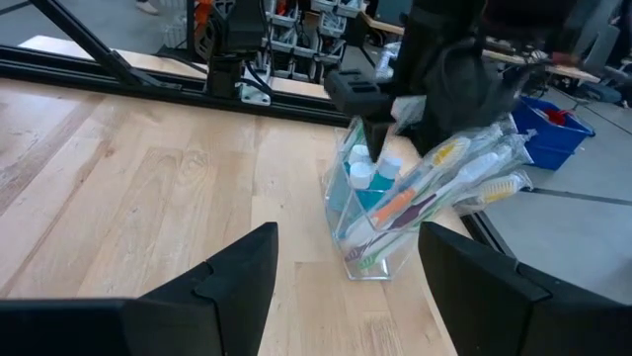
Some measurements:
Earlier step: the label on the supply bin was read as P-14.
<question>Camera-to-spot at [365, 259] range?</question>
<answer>Somewhere near 33.1 cm.</answer>
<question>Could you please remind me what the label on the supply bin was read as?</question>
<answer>P-14</answer>
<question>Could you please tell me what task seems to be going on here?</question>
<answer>Sorting or packing toiletries</answer>
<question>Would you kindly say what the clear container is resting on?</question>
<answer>The clear container is resting on a wooden tabletop.</answer>
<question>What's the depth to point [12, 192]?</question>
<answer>32.3 cm from the camera.</answer>
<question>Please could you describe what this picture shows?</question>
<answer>A wooden table holds a clear divided container of wrapped toothbrushes and small bottles of blue liquid, with black gripper parts in view and a cluttered workspace behind.</answer>
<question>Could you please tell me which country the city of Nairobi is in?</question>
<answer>Nairobi is in Kenya.</answer>
